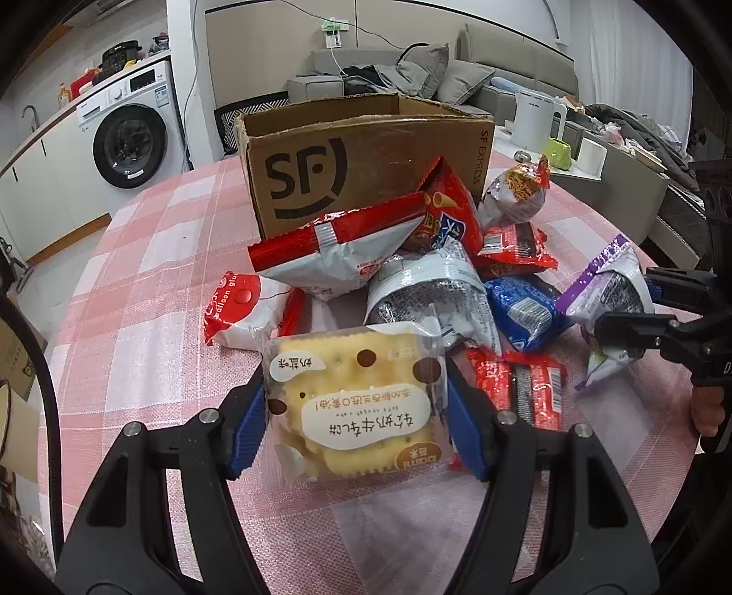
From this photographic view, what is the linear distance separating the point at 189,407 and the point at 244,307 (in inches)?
3.49

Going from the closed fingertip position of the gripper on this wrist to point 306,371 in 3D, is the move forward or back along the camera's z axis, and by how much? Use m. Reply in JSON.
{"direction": "back", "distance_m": 0.028}

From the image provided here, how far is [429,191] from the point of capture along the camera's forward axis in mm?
222

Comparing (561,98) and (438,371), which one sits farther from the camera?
(561,98)

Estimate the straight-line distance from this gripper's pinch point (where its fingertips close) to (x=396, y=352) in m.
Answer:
0.031

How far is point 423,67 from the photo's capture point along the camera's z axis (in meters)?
1.606

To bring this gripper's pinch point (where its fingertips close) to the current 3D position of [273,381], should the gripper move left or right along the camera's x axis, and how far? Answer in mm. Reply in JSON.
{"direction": "left", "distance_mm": 32}

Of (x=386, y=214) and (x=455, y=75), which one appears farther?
(x=455, y=75)

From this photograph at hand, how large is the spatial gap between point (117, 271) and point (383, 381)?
0.384 m

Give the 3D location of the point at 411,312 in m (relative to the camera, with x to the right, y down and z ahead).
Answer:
(0.037, 0.017, 0.189)

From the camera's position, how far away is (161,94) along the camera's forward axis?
3.768ft

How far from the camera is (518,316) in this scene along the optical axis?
0.569 ft

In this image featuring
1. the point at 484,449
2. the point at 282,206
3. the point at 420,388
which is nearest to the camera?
the point at 484,449

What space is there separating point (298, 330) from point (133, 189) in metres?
2.165

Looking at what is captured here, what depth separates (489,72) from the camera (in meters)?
1.613

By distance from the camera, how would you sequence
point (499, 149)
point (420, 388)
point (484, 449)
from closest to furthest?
point (484, 449)
point (420, 388)
point (499, 149)

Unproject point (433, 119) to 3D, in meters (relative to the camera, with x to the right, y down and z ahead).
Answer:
(0.067, -0.148, 0.210)

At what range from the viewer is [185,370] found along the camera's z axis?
18.8 centimetres

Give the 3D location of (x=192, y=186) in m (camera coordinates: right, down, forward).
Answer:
(-0.321, -0.196, 0.454)

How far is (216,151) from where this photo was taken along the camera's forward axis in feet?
5.788

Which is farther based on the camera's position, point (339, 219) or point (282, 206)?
point (282, 206)

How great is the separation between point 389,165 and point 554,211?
0.310m

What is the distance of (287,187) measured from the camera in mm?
205

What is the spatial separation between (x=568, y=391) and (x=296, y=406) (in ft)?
0.645

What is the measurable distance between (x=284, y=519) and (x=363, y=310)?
0.545 ft

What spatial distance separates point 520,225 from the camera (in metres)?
0.228

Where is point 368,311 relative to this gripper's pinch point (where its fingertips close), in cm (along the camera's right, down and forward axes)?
(0.8, -1.8, 6.2)
